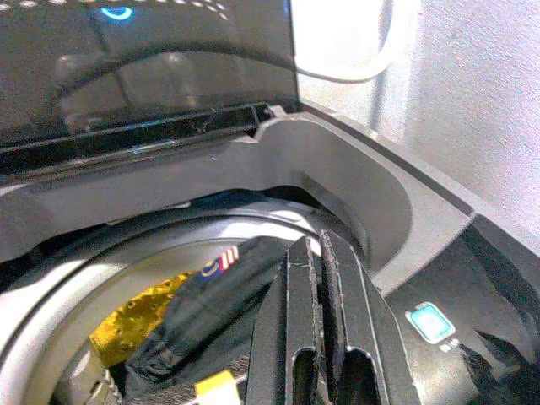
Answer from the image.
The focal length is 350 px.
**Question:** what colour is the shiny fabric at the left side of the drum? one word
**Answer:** Yellow

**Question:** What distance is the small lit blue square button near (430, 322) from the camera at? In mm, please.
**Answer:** 160 millimetres.

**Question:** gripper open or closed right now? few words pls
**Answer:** Closed, or very nearly

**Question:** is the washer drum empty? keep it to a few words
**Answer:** No, clothes are inside

